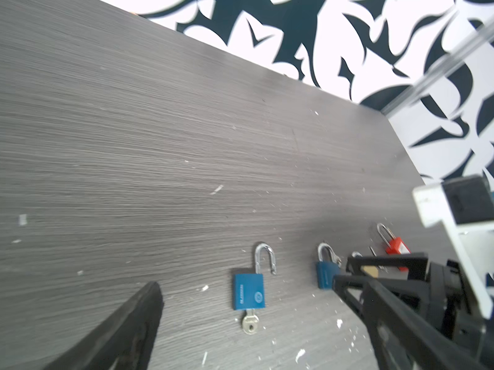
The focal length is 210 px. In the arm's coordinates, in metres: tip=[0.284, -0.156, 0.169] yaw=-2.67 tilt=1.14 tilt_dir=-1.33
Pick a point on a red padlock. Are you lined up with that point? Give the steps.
Red padlock: pixel (393, 244)
Going straight down, the gripper lands at: (186, 318)
Offset right in the picture ≈ 0.365 m
Offset up in the picture ≈ 0.118 m
Picture right, in the arm's axes = (cos(yaw), sin(yaw)) = (cos(-2.67), sin(-2.67)) = (-0.891, -0.454)
Picture up, in the arm's axes = (-sin(yaw), cos(yaw)) = (0.454, -0.891)
Move = offset right × picture right + offset up × picture up = 0.365 × (-0.891, -0.454) + 0.118 × (0.454, -0.891) = (-0.272, -0.271) m
New position = tip + move = (0.284, -0.156) + (-0.272, -0.271) = (0.012, -0.427) m
Distance to move = √((-0.272)² + (-0.271)²) = 0.384 m
Lined up (within 0.02 m)? 0.384 ≥ 0.02, so no
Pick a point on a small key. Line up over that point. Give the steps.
Small key: pixel (251, 320)
Going straight down, the gripper lands at: (186, 318)
Offset right in the picture ≈ 0.072 m
Offset up in the picture ≈ -0.001 m
Picture right, in the arm's axes = (cos(yaw), sin(yaw)) = (cos(-2.67), sin(-2.67)) = (-0.891, -0.454)
Picture up, in the arm's axes = (-sin(yaw), cos(yaw)) = (0.454, -0.891)
Move = offset right × picture right + offset up × picture up = 0.072 × (-0.891, -0.454) + (-0.001) × (0.454, -0.891) = (-0.065, -0.032) m
New position = tip + move = (0.284, -0.156) + (-0.065, -0.032) = (0.219, -0.188) m
Distance to move = √((-0.065)² + (-0.032)²) = 0.072 m
Lined up already (within 0.02 m)? 0.072 ≥ 0.02, so no
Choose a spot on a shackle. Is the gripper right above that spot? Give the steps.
Shackle: pixel (261, 245)
Going straight down, the gripper lands at: (186, 318)
Offset right in the picture ≈ 0.086 m
Offset up in the picture ≈ 0.080 m
Picture right, in the arm's axes = (cos(yaw), sin(yaw)) = (cos(-2.67), sin(-2.67)) = (-0.891, -0.454)
Picture up, in the arm's axes = (-sin(yaw), cos(yaw)) = (0.454, -0.891)
Move = offset right × picture right + offset up × picture up = 0.086 × (-0.891, -0.454) + 0.080 × (0.454, -0.891) = (-0.040, -0.110) m
New position = tip + move = (0.284, -0.156) + (-0.040, -0.110) = (0.244, -0.266) m
Distance to move = √((-0.040)² + (-0.110)²) = 0.117 m
Lined up (within 0.02 m)? 0.117 ≥ 0.02, so no
